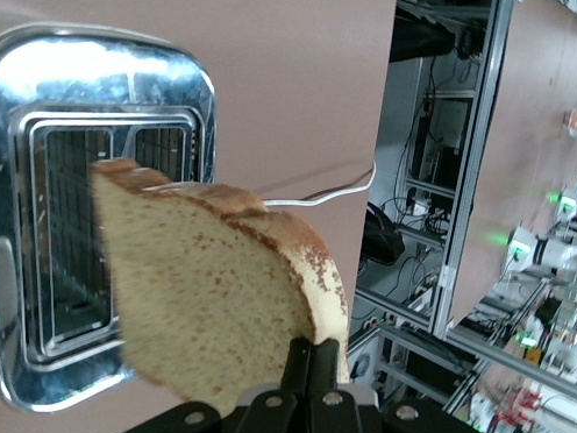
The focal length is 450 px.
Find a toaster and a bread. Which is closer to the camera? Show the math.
Toaster: at (65, 97), depth ≈ 24.8 cm
Bread: at (222, 278), depth ≈ 16.8 cm
Compare the depths: 16.8 < 24.8
Answer: bread
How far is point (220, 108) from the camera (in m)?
0.56
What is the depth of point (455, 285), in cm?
152.7
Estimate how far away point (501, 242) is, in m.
1.86
